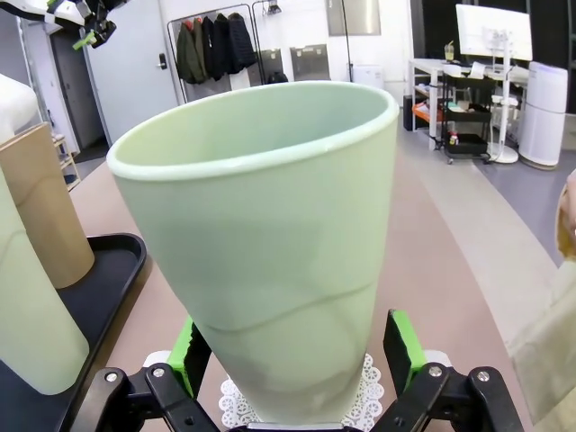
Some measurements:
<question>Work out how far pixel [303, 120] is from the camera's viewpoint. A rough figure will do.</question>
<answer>Roughly 11 cm.</answer>
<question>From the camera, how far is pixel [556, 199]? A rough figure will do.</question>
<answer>Roughly 171 cm.</answer>
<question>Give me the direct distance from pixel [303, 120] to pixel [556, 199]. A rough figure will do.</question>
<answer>It comes to 243 cm.</answer>
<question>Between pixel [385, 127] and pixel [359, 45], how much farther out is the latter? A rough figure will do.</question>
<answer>About 320 cm.</answer>
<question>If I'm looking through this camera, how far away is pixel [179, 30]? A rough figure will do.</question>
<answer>Somewhere near 319 cm.</answer>
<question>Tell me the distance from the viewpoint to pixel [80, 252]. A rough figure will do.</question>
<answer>29 cm or so.</answer>
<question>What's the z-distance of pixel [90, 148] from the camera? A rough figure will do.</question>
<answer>441 cm or so.</answer>
